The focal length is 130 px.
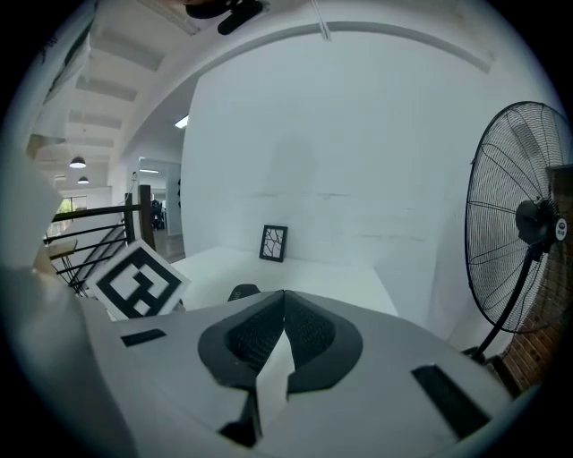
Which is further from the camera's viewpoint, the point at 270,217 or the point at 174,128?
the point at 174,128

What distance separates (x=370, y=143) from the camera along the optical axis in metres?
0.428

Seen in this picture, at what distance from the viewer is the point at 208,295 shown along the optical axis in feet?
1.077

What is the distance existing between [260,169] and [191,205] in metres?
0.577

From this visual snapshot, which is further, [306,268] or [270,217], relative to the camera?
[270,217]

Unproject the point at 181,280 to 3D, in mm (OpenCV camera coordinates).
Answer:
(-89, 47, 94)

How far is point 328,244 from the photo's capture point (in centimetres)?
54.0

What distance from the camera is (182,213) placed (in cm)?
85.5

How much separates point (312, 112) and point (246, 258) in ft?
2.355

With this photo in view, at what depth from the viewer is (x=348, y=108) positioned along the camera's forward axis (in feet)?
1.404

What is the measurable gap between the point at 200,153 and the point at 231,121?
0.289m

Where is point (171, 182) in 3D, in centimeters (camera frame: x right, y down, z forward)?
(-357.8, -134.9, 339.2)

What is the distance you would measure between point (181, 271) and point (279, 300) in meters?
0.520

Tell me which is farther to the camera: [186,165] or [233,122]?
[186,165]

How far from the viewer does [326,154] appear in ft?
1.625

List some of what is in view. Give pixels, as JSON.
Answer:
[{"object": "case", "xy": [241, 292]}]

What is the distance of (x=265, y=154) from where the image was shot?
1.910 feet

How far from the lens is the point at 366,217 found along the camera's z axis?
47.6 cm
